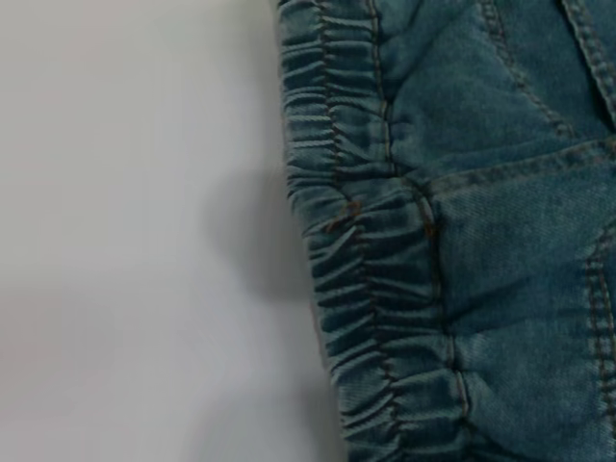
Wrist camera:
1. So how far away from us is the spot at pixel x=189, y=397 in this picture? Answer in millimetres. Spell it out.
two hundred seventy-two millimetres
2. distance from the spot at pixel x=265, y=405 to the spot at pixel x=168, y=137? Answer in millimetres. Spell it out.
one hundred fifty-one millimetres
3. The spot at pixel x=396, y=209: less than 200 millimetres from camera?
no
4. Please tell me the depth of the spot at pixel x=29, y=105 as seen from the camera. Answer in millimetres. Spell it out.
three hundred twenty-one millimetres
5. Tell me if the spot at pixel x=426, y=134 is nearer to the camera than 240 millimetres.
no
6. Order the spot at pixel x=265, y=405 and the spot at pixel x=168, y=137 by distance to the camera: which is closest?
the spot at pixel x=265, y=405
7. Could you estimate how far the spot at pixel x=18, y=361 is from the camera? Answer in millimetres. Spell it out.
two hundred seventy-five millimetres
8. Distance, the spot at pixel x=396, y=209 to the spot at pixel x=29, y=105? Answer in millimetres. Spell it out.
two hundred five millimetres
